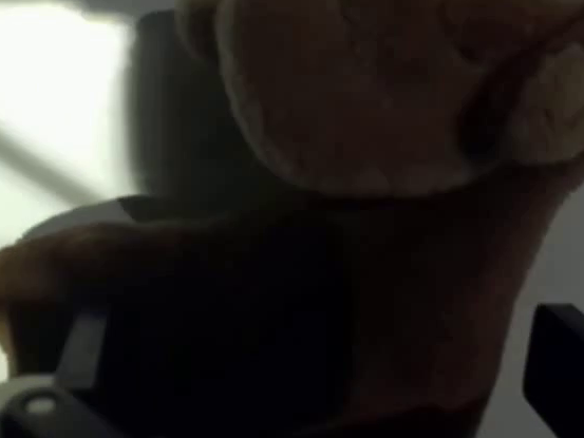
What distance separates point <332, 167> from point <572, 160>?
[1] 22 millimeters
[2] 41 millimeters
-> [2] 41 millimeters
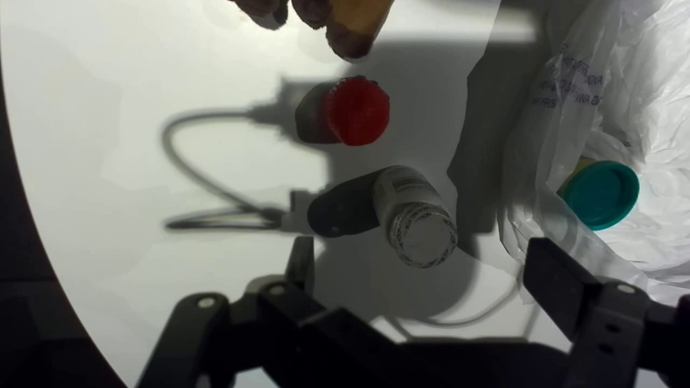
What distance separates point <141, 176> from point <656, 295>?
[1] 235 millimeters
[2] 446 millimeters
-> [2] 446 millimeters
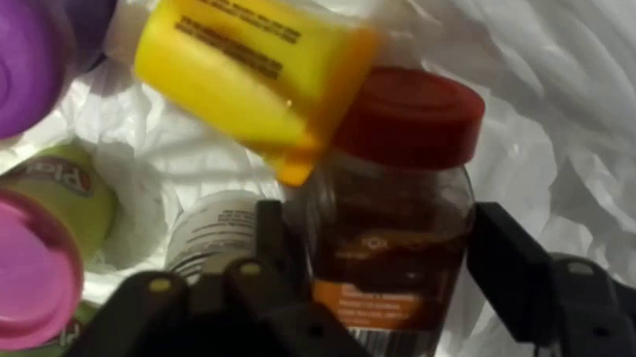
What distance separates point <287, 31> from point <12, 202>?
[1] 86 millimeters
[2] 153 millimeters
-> [1] 86 millimeters
